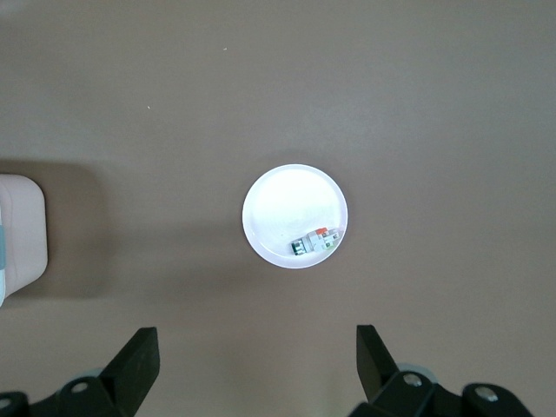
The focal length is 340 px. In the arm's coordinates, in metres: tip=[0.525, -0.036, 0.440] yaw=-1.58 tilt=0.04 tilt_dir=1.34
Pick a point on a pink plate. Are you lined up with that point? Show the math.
Pink plate: at (282, 208)
Going straight down, the gripper lands at: (281, 216)
Gap right in the image ≈ 0.003 m
Gap up in the image ≈ 0.014 m
Image right, in the arm's axes = (cos(yaw), sin(yaw)) = (cos(-1.58), sin(-1.58)) = (-0.009, -1.000)
Image up, in the arm's axes = (-sin(yaw), cos(yaw)) = (1.000, -0.009)
Move = gap right * image right + gap up * image up = 0.003 * (-0.009, -1.000) + 0.014 * (1.000, -0.009) = (0.014, -0.003) m
Target = tip + move = (0.525, -0.036) + (0.014, -0.003) = (0.539, -0.039) m
Distance to move = sqrt(0.014^2 + (-0.003)^2) = 0.014 m
Lined up (within 0.02 m)? 0.014 < 0.02, so yes
